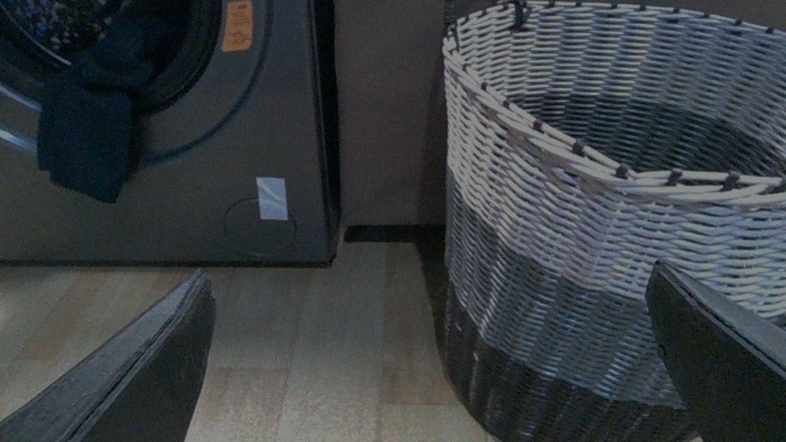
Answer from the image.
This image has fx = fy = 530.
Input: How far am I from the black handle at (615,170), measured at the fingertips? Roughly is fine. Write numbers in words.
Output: three hundred five millimetres
